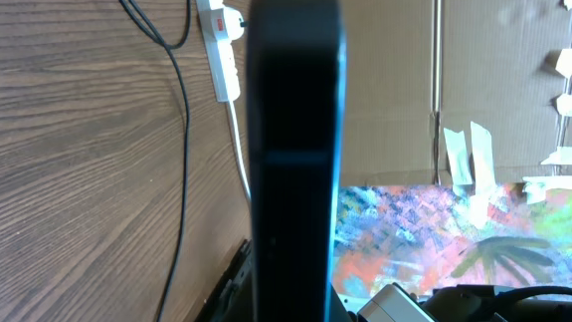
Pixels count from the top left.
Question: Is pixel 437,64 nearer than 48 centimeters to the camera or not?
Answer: no

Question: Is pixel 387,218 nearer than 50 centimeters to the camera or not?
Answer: no

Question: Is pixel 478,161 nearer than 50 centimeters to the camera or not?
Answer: no

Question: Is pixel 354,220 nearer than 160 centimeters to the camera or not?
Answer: yes

